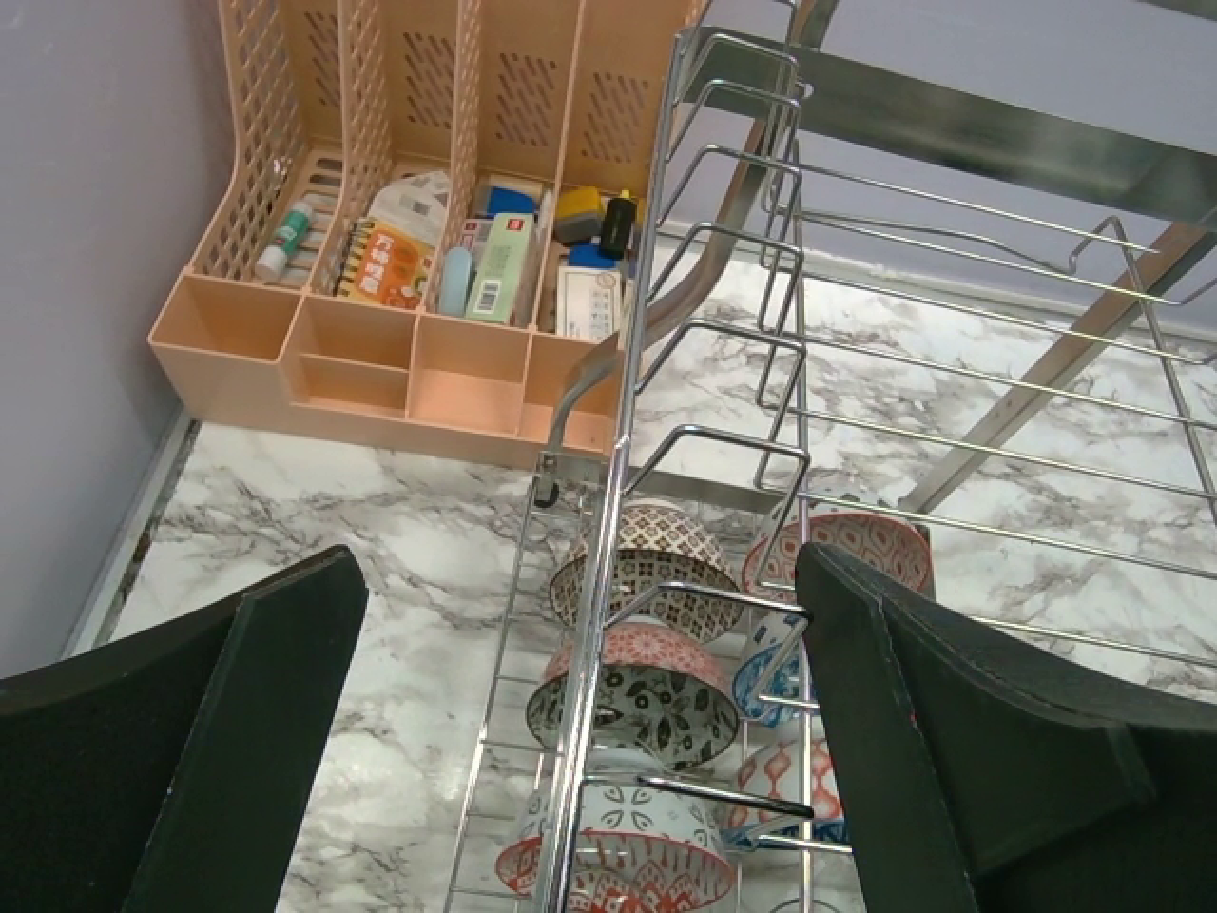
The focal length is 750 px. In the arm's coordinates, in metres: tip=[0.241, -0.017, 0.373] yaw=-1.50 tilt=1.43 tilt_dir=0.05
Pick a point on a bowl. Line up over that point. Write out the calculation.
Bowl: pixel (666, 543)
Where the gripper would land: (506, 807)
Error right in the picture ≈ 0.075 m
Error up in the picture ≈ 0.122 m
Picture right, in the arm's axes = (cos(yaw), sin(yaw)) = (cos(-1.50), sin(-1.50)) = (0.071, -0.997)
Picture up, in the arm's axes = (-sin(yaw), cos(yaw)) = (0.997, 0.071)
Move = error right · picture right + error up · picture up = 0.075 · (0.071, -0.997) + 0.122 · (0.997, 0.071) = (0.127, -0.066) m
Goal = tip + move = (0.241, -0.017) + (0.127, -0.066) = (0.368, -0.083) m
Length of the move = √(0.127² + (-0.066)²) = 0.143 m
Lined up before the move (within 0.02 m)? 0.143 ≥ 0.02, so no
